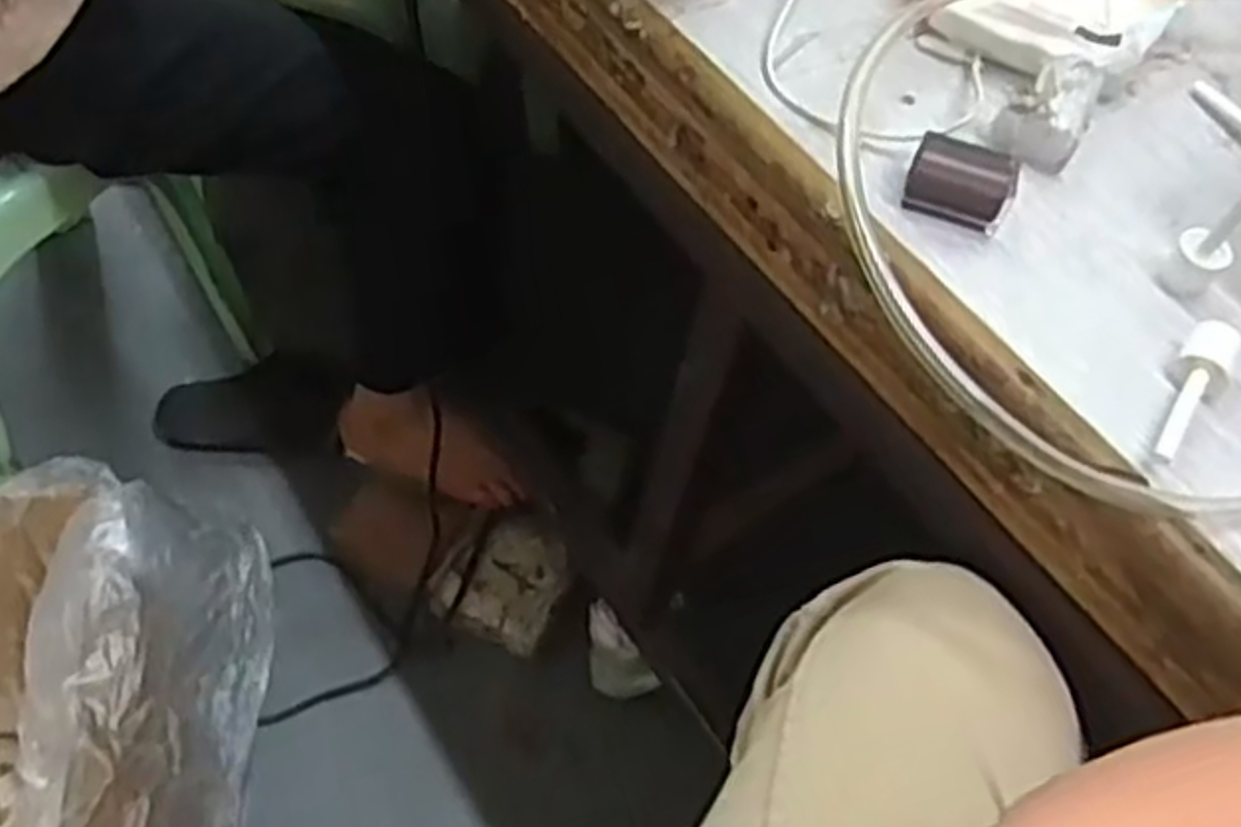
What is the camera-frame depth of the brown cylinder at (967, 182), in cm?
46.4
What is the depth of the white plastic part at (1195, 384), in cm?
41.3
